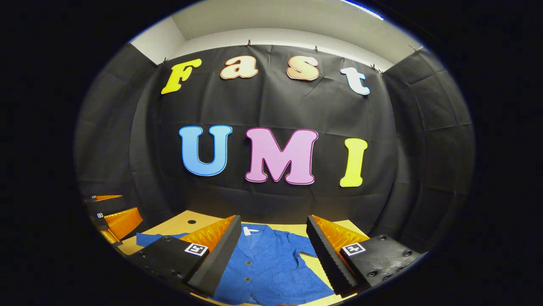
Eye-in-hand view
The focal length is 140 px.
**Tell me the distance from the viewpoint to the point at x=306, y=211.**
0.697 metres

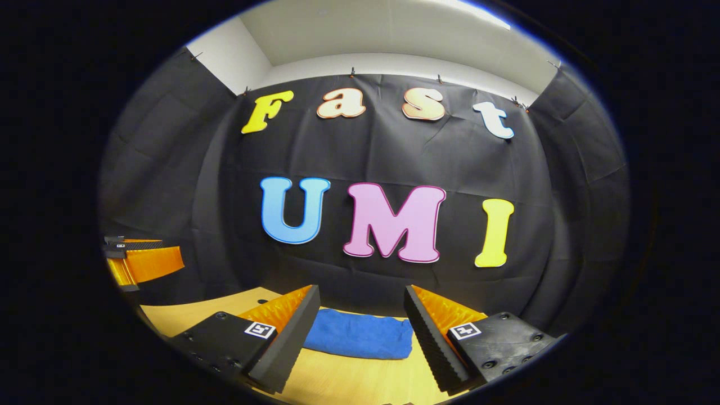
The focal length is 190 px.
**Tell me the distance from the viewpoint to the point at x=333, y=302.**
0.667 metres

